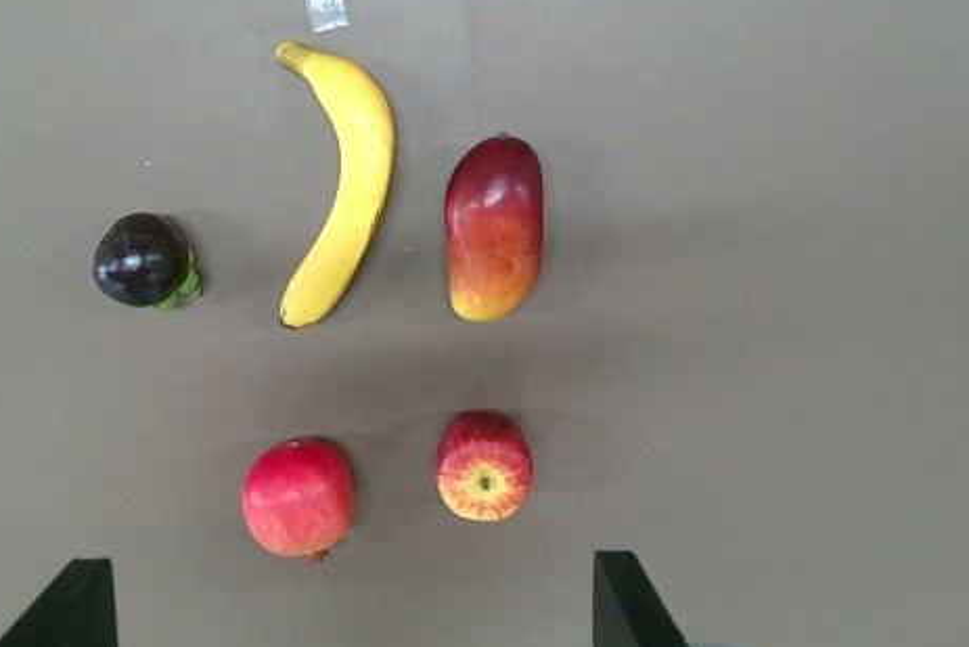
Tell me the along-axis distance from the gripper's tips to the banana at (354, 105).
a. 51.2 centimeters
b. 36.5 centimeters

b

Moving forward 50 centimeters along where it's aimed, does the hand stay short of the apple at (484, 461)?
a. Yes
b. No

b

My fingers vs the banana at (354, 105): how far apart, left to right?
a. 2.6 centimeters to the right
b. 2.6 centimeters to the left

b

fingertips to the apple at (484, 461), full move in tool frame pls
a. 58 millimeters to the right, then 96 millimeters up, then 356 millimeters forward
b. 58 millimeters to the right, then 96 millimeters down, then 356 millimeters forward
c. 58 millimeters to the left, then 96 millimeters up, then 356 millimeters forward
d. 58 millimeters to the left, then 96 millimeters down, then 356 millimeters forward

b

